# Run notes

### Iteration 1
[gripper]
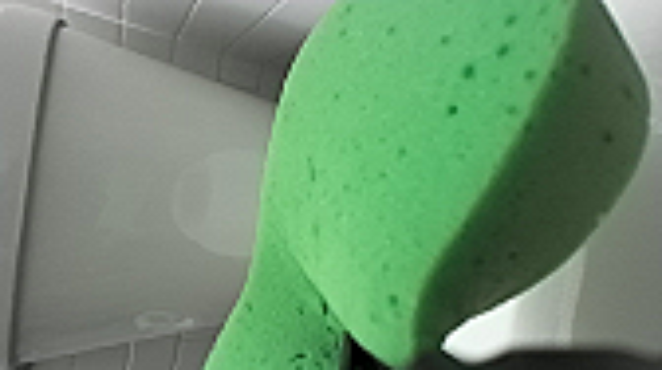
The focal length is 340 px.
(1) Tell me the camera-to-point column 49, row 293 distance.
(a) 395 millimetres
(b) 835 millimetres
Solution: a
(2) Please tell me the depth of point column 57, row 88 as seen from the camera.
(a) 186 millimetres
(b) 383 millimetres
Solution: b

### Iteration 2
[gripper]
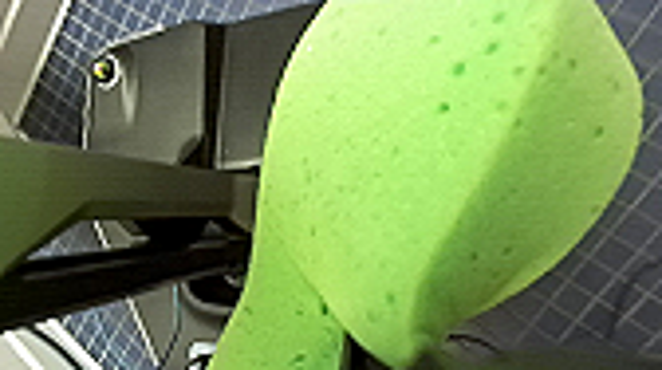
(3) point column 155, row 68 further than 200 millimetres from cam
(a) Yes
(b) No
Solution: a
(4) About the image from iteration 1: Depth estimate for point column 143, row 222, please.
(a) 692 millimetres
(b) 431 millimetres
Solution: b
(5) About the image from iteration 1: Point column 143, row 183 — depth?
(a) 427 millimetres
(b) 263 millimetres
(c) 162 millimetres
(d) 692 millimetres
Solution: a
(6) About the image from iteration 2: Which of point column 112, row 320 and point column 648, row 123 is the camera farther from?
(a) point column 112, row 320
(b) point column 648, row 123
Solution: a
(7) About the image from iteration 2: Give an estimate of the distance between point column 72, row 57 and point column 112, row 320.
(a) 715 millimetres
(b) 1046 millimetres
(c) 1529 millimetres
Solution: a
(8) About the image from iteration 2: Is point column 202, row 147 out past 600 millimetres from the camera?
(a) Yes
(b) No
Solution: b
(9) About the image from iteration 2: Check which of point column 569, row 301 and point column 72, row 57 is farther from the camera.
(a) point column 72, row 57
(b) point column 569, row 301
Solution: a
